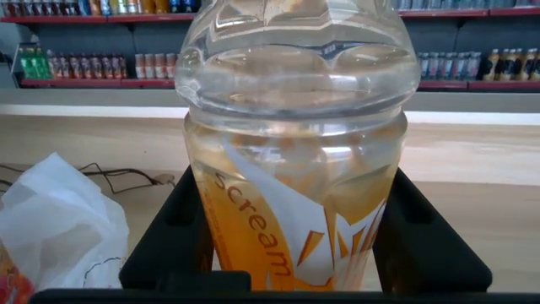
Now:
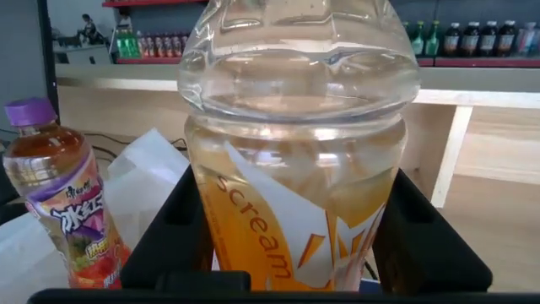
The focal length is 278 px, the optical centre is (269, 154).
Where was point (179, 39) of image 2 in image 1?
[99, 60]
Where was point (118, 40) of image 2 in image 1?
[23, 59]
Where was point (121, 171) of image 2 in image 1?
[19, 199]
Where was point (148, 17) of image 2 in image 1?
[61, 35]
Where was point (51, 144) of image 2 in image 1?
out of view
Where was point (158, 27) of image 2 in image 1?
[72, 47]
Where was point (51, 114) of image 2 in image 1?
out of view
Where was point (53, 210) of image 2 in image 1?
out of view
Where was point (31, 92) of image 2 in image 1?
out of view
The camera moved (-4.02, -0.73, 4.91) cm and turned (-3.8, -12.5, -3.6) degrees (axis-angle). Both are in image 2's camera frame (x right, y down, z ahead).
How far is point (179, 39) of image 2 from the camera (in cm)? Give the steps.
In image 1: (99, 60)
Lens distortion: small
Without the rotation = (99, 60) rotated by (3.8, 12.5, 3.6) degrees = (177, 41)
Shift in x = 177 − 179 = -2 px, too small to triangulate
Depth by eye ≈ 173.1 cm
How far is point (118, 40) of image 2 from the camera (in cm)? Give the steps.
In image 1: (23, 59)
Lens distortion: small
Without the rotation = (23, 59) rotated by (3.8, 12.5, 3.6) degrees = (116, 42)
Shift in x = 116 − 118 = -2 px, too small to triangulate
Depth by eye ≈ 172.1 cm
